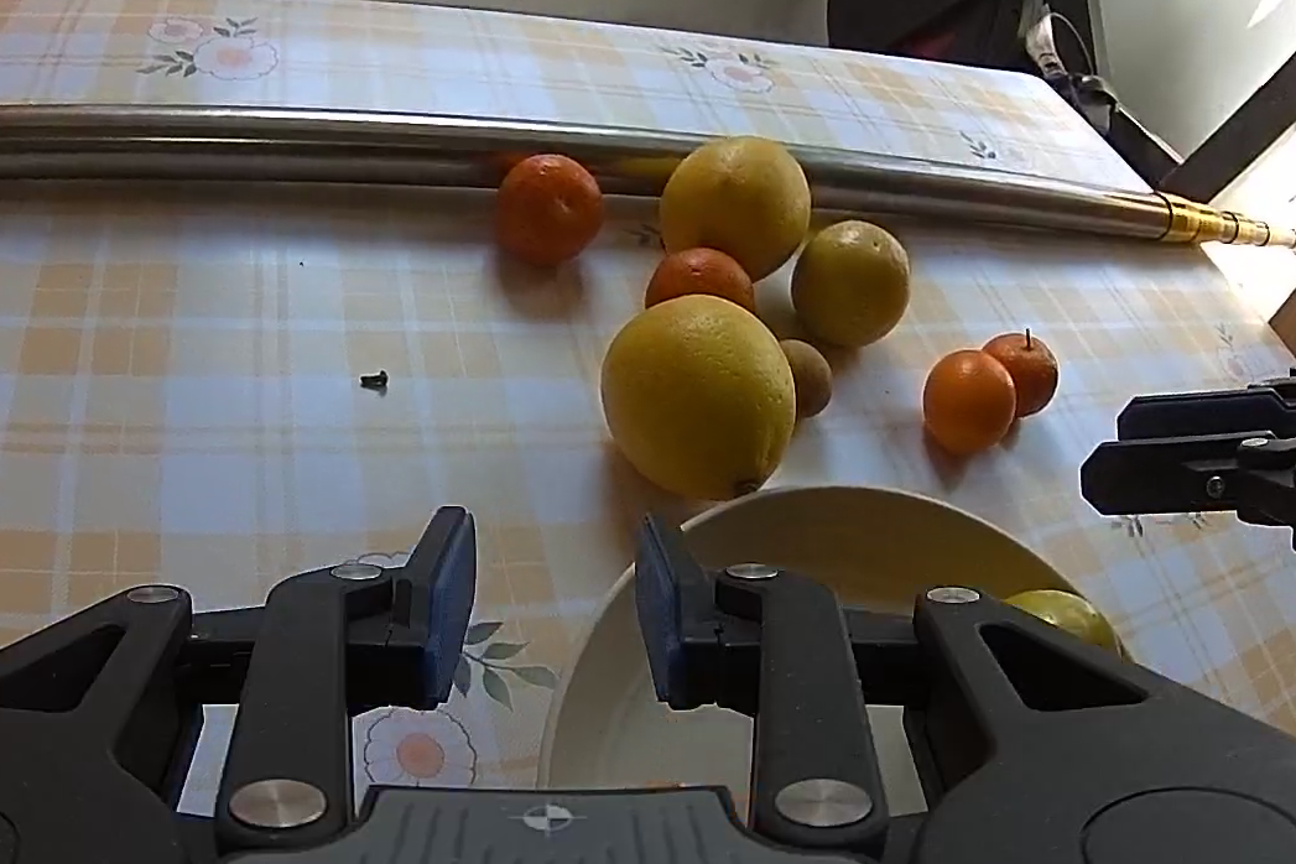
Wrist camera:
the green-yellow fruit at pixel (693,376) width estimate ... 0.054 m.
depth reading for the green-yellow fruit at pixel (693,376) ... 0.250 m.
